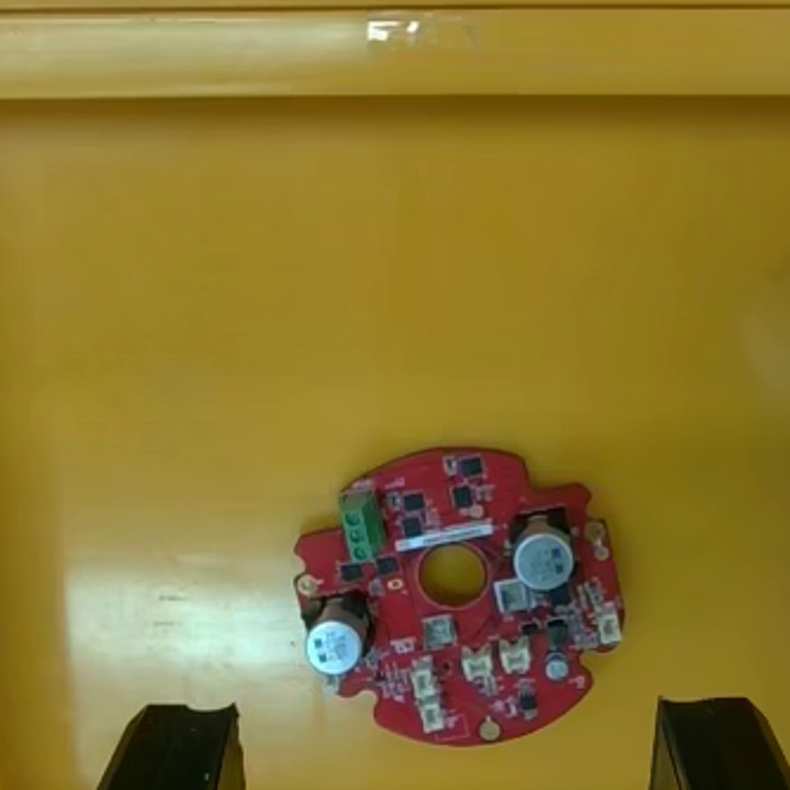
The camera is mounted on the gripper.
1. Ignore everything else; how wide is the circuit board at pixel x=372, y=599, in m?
0.087 metres
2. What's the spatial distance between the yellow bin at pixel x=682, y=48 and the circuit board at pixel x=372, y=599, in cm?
17.8 centimetres
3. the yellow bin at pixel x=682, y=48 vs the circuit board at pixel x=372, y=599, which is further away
The circuit board
